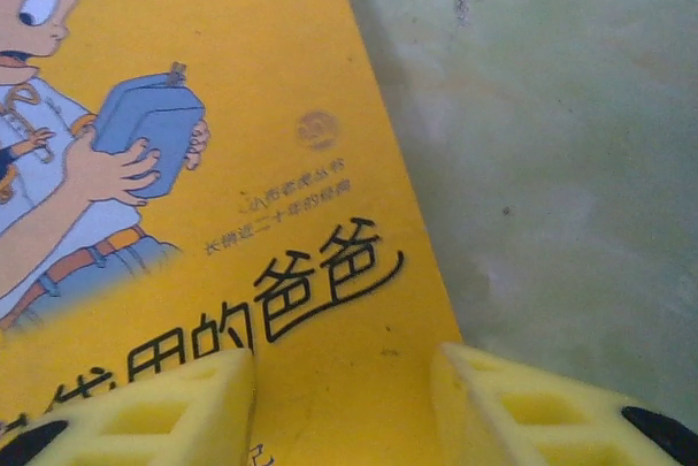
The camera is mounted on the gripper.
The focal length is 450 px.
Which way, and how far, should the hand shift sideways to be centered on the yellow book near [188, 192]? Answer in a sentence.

For the fingers to line up with the yellow book near [188, 192], the hand should shift 3.4 cm left.

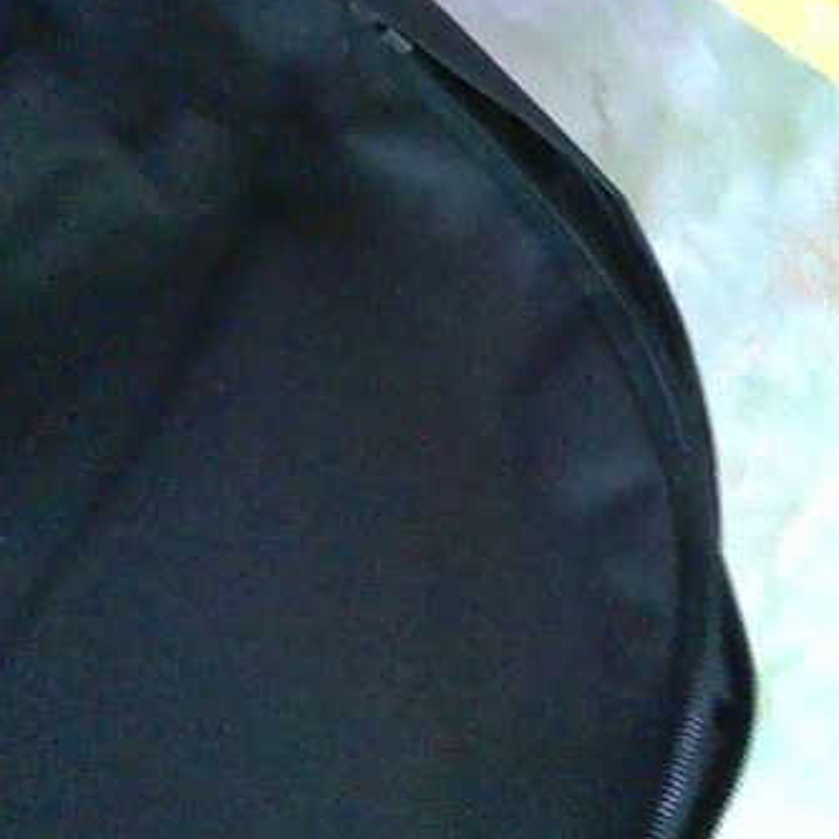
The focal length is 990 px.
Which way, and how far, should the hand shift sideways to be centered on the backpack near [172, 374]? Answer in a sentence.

For the fingers to line up with the backpack near [172, 374], the hand should shift 6.9 cm left.

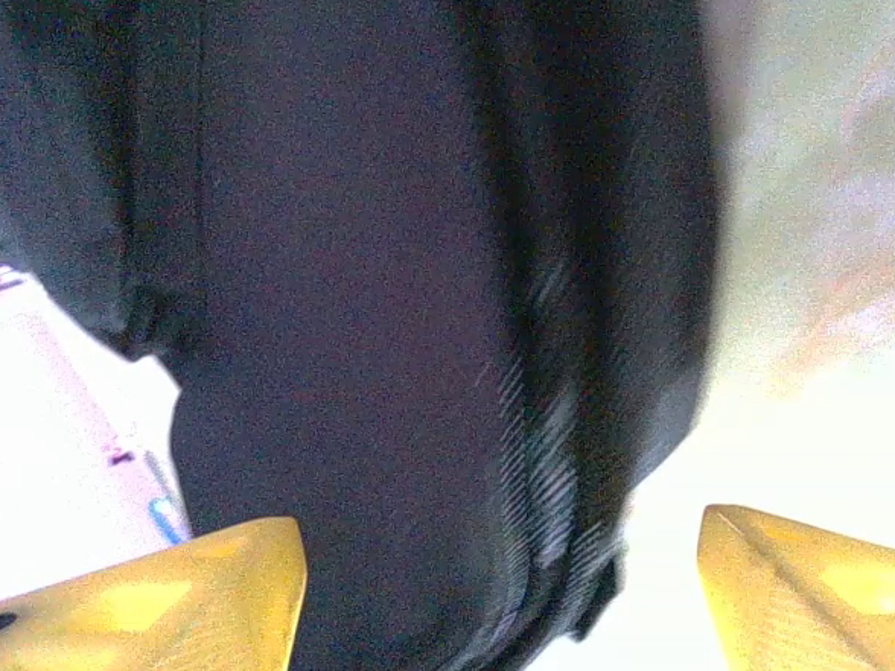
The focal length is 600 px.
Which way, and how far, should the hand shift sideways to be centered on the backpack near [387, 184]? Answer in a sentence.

For the fingers to line up with the backpack near [387, 184], the hand should shift 2.7 cm left.

